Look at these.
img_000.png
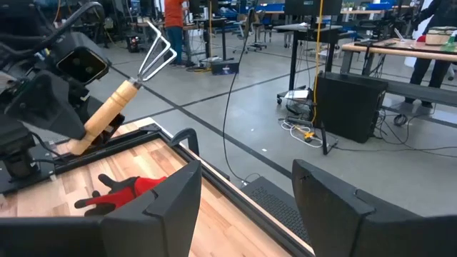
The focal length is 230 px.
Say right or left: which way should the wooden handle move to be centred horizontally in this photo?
right

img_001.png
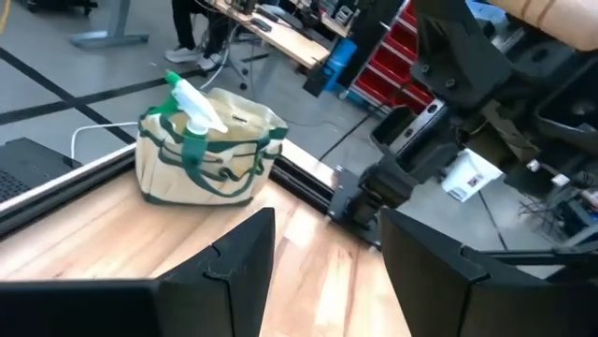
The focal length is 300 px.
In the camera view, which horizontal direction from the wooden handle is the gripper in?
left

